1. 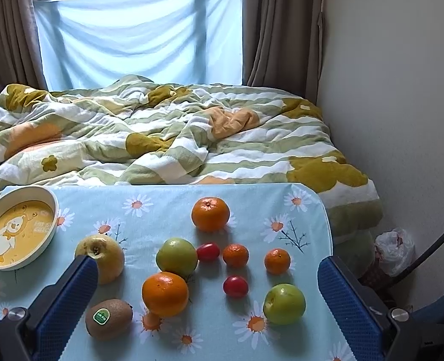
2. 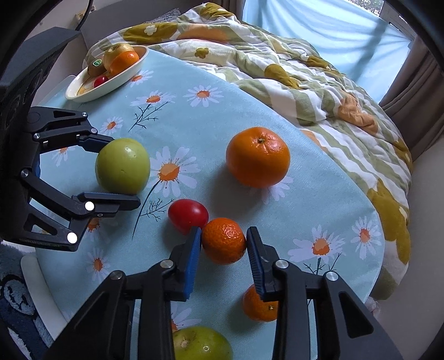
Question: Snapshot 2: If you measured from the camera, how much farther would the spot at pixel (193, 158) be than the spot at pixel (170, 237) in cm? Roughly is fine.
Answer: I'd say 3 centimetres.

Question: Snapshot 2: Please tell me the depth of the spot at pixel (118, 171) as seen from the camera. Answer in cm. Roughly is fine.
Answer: 12 centimetres, roughly.

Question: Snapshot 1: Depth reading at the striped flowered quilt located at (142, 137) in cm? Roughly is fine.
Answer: It's about 86 centimetres away.

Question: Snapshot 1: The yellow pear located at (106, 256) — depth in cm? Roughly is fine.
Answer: The camera is 31 centimetres from the yellow pear located at (106, 256).

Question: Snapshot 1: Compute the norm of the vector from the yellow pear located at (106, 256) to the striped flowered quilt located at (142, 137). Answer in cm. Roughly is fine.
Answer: The distance is about 62 centimetres.

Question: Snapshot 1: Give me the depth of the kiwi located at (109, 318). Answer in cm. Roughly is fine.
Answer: 26 centimetres or so.

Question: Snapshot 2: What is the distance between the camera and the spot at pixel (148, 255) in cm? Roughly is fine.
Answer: 14 centimetres or so.

